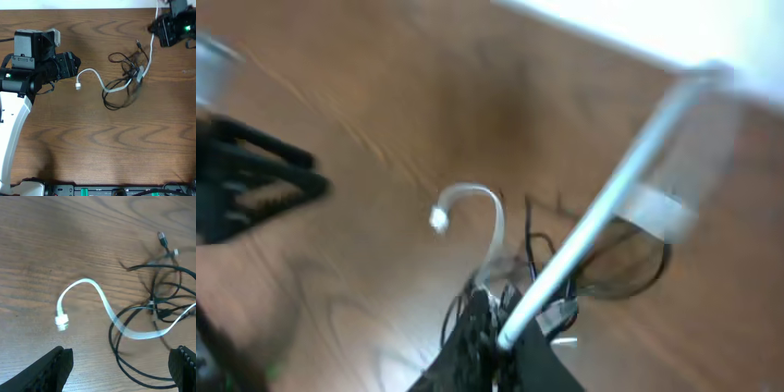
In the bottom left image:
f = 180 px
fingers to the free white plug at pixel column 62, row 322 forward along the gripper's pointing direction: 18.3 cm
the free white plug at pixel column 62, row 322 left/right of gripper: Left
